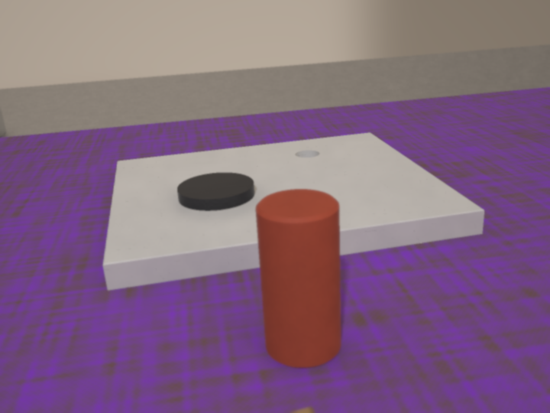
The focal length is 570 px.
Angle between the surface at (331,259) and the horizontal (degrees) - 90 deg
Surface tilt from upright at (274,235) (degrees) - 0 deg
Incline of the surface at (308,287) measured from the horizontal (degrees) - 90 deg
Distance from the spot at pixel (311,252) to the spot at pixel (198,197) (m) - 0.125 m
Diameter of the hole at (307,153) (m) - 0.016 m
